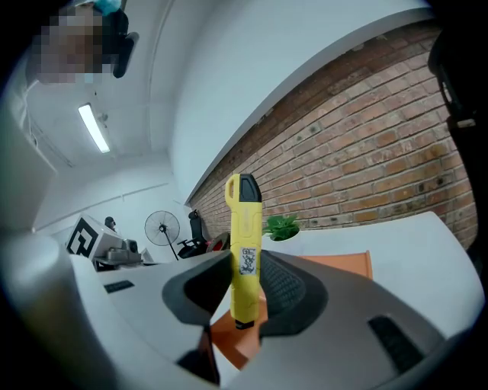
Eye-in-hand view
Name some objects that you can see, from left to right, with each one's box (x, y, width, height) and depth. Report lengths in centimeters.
- black standing fan: [145, 211, 35, 50], 227.0 cm
- black office chair: [178, 209, 29, 49], 199.2 cm
- green potted plant: [263, 216, 37, 25], 35.4 cm

